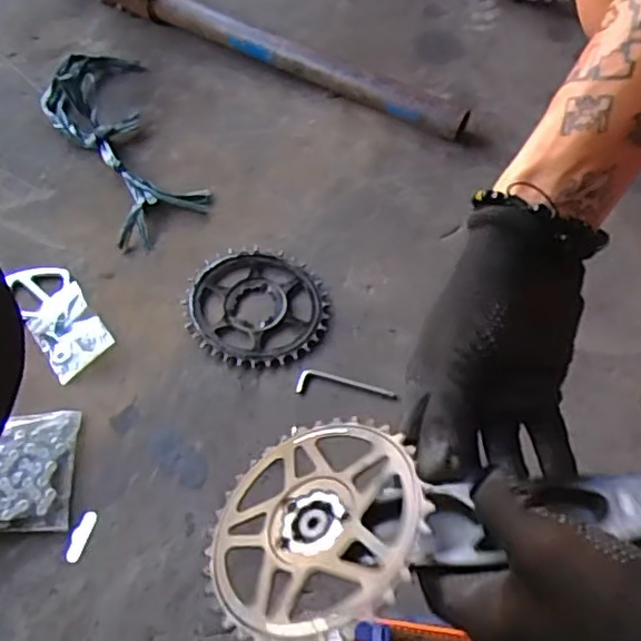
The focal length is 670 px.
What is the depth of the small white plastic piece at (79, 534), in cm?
52.2
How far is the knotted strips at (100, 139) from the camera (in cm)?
73.6
